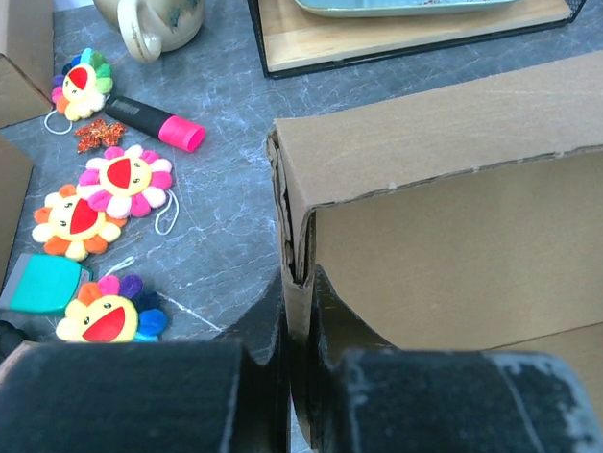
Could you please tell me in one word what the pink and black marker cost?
Unknown
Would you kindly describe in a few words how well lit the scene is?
Bright and evenly lit
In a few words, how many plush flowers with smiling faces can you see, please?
Four plush flowers
Could you tell me how far apart the pink marker seen at [153, 123] and the point at [463, 157] really are? Tell me briefly.
311 mm or so.
Estimate how far from the lens the pink marker seen at [153, 123] is. Tell me briefly.
Somewhere near 333 mm.
how about the point at [112, 209], is it farther than 600 mm from the camera
no
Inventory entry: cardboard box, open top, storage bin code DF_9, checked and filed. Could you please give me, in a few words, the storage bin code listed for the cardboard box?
DF_9
